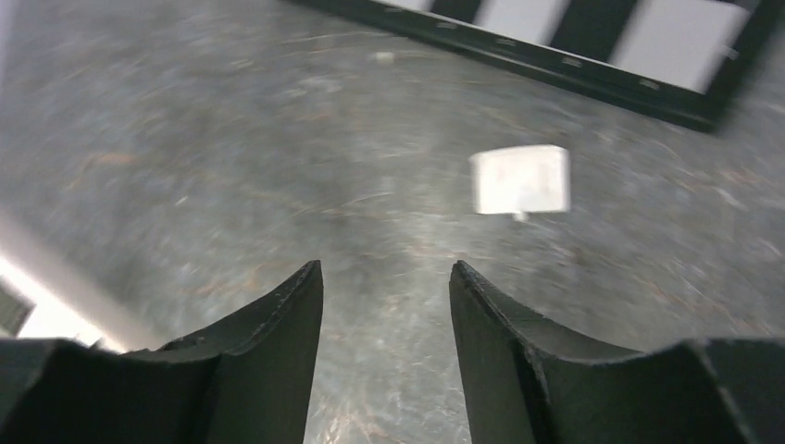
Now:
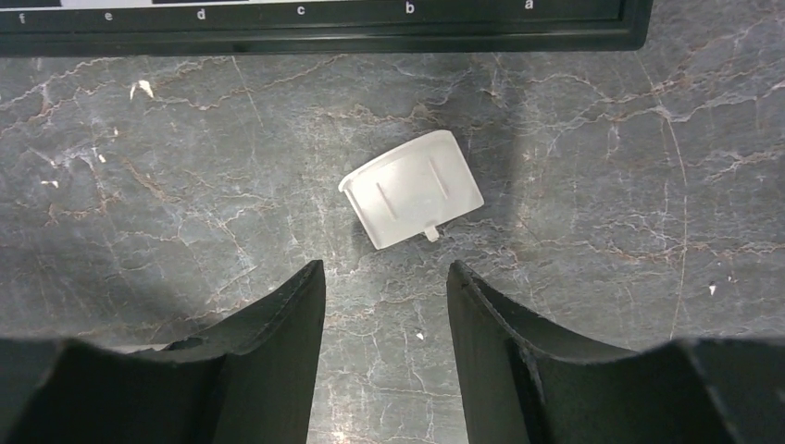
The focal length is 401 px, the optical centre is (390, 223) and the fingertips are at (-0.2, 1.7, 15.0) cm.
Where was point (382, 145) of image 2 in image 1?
[513, 143]
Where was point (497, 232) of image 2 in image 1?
[566, 234]
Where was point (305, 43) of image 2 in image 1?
[501, 62]
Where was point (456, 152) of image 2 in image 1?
[562, 165]
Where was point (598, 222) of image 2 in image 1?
[644, 257]
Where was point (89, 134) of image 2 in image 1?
[336, 72]
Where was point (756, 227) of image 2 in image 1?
[772, 311]
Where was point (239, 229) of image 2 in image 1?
[393, 164]
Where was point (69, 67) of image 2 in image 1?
[352, 30]
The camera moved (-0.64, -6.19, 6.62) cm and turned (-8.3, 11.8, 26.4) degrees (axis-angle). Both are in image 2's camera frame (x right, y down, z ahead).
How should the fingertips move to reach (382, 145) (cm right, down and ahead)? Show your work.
Match in image 1: (513, 143)
Lens distortion: small
Without the rotation = (513, 143) rotated by (8.3, -11.8, -26.4) degrees = (371, 56)
Disparity in y = 56 - 145 = -89 px
Pixels from centre = 56 - 223 = -167 px
Depth = (focal length * move down - pixels from centre * move ahead) / disparity = (401 * (-6.19) - (-167) * 6.62) / (-89) = (-2482.19 - (-1105.54)) / (-89) = -1376.65 / (-89) = 15.5 cm
Right of the camera = (x - centre x) * depth / focal length = (382 - 390) * 15.5 / 401 = -0.3 cm
Down from the camera = (y - centre y) * depth / focal length = (145 - 223) * 15.5 / 401 = -3.0 cm
Offset = (right, down, depth) - fingertips = (-0.3, -3.0, 15.5) - (-0.2, 1.7, 15.0) = (-0.1, -4.7, 0.5) cm
Would closing now pinch that exact spot? no
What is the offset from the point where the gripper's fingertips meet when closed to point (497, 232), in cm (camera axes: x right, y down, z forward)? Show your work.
Match in image 1: (566, 234)
Lens distortion: small
Without the rotation = (566, 234) rotated by (8.3, -11.8, -26.4) degrees = (454, 121)
Disparity in y = 121 - 232 = -111 px
Pixels from centre = 121 - 223 = -102 px
Depth = (focal length * move down - pixels from centre * move ahead) / disparity = (401 * (-6.19) - (-102) * 6.62) / (-111) = (-2482.19 - (-675.24)) / (-111) = -1806.95 / (-111) = 16.3 cm
Right of the camera = (x - centre x) * depth / focal length = (497 - 390) * 16.3 / 401 = 4.3 cm
Down from the camera = (y - centre y) * depth / focal length = (232 - 223) * 16.3 / 401 = 0.4 cm
Offset = (right, down, depth) - fingertips = (4.3, 0.4, 16.3) - (-0.2, 1.7, 15.0) = (4.5, -1.3, 1.3) cm
Would closing now pinch that exact spot? no
